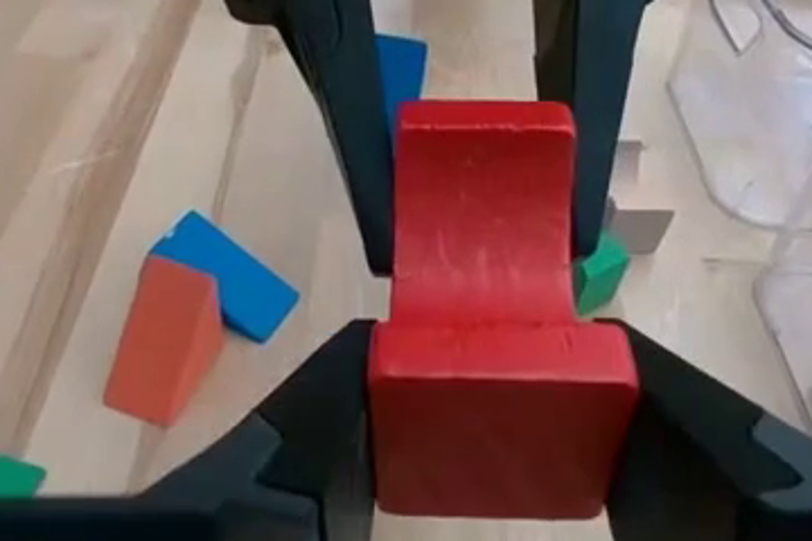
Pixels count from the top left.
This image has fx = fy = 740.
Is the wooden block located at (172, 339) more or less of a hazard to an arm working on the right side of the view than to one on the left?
less
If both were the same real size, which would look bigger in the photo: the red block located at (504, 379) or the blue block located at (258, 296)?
the red block
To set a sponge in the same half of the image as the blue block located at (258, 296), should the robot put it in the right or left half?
left
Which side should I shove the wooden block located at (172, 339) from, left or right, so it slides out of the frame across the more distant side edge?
left
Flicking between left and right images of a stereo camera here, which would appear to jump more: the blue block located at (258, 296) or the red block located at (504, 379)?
the red block
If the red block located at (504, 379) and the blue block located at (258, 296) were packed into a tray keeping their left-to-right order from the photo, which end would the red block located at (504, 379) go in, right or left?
right
